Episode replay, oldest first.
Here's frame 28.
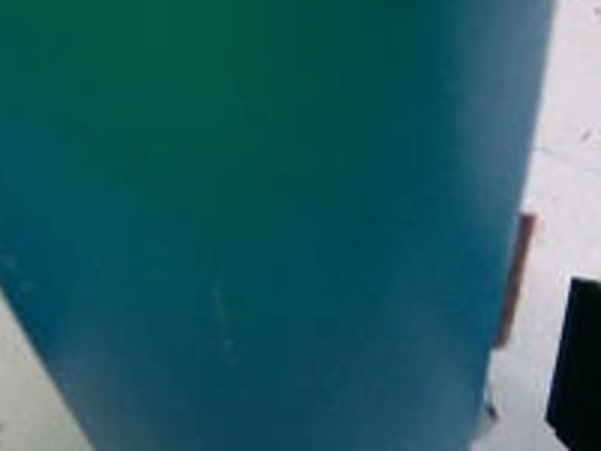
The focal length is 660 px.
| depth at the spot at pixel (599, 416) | 9.6 centimeters |
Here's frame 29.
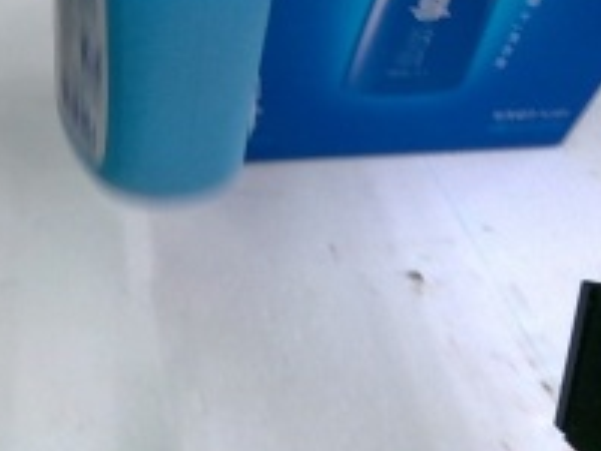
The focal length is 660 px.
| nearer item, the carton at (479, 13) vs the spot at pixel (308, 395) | the spot at pixel (308, 395) |
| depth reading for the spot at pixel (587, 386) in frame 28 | 9.8 centimeters |
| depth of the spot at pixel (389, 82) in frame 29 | 34.9 centimeters |
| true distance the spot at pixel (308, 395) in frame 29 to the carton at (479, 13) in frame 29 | 19.7 centimeters |
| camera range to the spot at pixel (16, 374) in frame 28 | 18.0 centimeters |
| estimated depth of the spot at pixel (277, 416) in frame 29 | 26.7 centimeters |
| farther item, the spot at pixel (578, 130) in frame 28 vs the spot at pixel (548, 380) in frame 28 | the spot at pixel (578, 130) in frame 28 |
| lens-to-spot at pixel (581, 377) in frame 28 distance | 10.0 centimeters |
